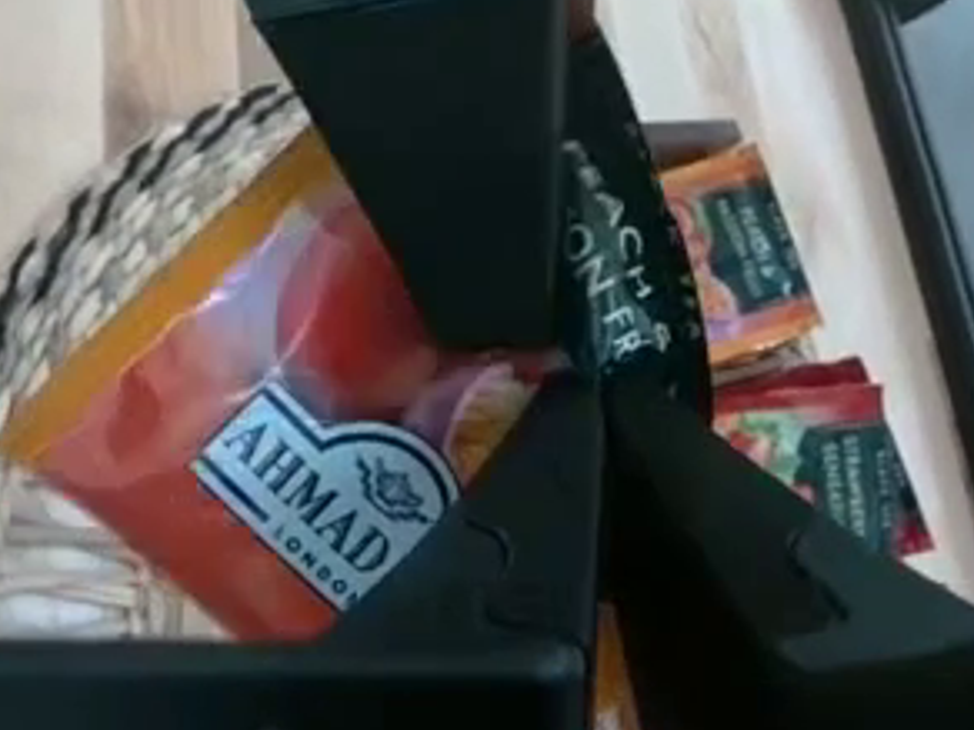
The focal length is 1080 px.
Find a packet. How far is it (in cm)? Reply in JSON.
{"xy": [745, 258], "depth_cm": 34.6}
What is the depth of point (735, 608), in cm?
6.4
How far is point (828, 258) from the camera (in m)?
0.500
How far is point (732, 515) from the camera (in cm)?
7.4
